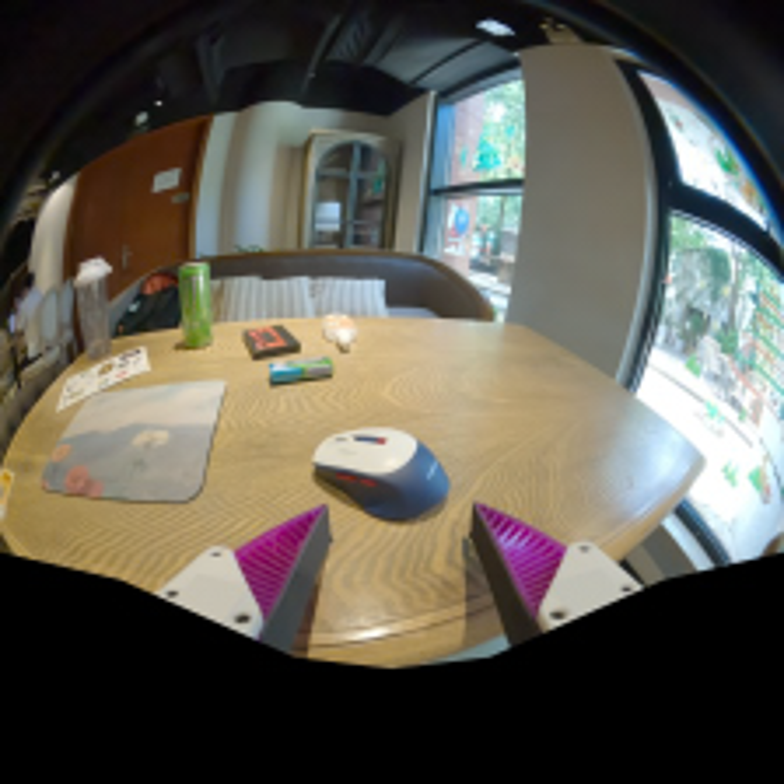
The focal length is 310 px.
Operator: How far into the scene is the mouse at [386, 470], counting from the camera (m)? Roughly is fine.
Robot: 0.21 metres
Operator: How wide does the hand have to open to take the mouse at [386, 470] (m)? Roughly is fine.
Robot: 0.06 metres
